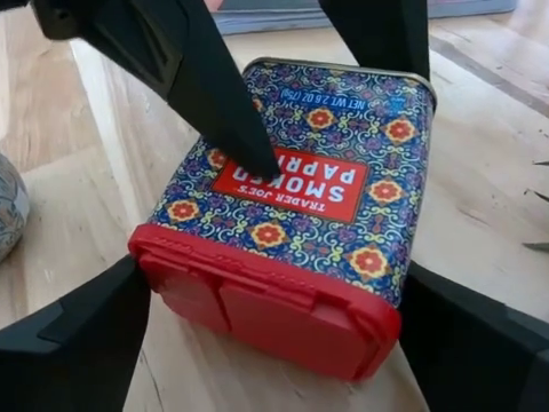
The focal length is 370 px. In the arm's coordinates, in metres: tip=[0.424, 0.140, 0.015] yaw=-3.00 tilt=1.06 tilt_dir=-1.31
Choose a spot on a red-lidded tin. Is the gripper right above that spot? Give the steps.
Red-lidded tin: pixel (273, 258)
Where the gripper would land: (272, 271)
Offset right in the picture ≈ 0.003 m
Offset up in the picture ≈ -0.009 m (as if seen from straight overhead; perspective puts the point's pixel above the landing spot)
Picture right, in the arm's axes = (cos(yaw), sin(yaw)) = (cos(-3.00), sin(-3.00)) = (-0.990, -0.141)
Picture up, in the arm's axes = (-sin(yaw), cos(yaw)) = (0.141, -0.990)
Move = offset right × picture right + offset up × picture up = 0.003 × (-0.990, -0.141) + (-0.009) × (0.141, -0.990) = (-0.004, 0.008) m
Target = tip + move = (0.424, 0.140) + (-0.004, 0.008) = (0.420, 0.148) m
Distance to move = √((-0.004)² + 0.008²) = 0.009 m
Lined up (within 0.02 m)? 0.009 < 0.02, so yes
